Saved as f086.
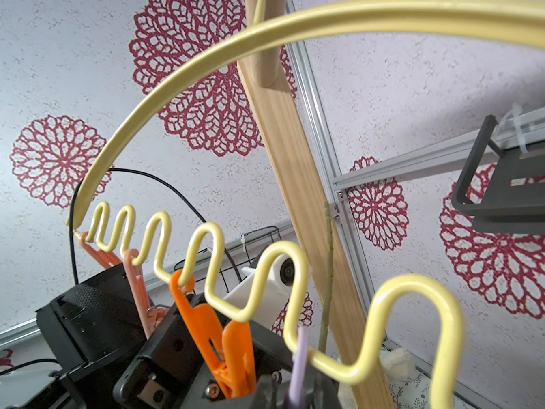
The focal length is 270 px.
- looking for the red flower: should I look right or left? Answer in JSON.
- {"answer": "right"}
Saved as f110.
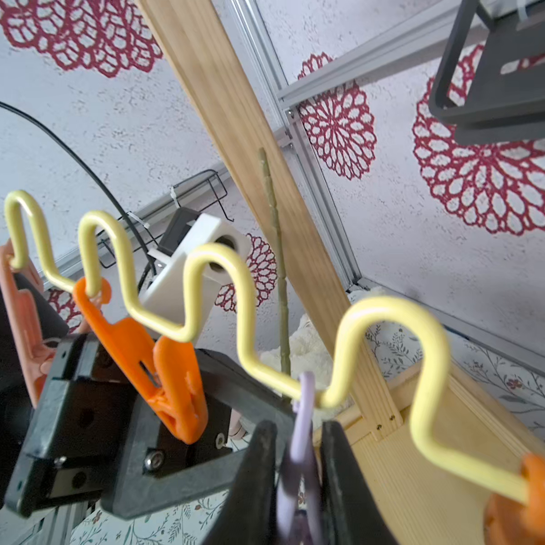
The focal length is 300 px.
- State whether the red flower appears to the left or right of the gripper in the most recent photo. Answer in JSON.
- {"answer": "right"}
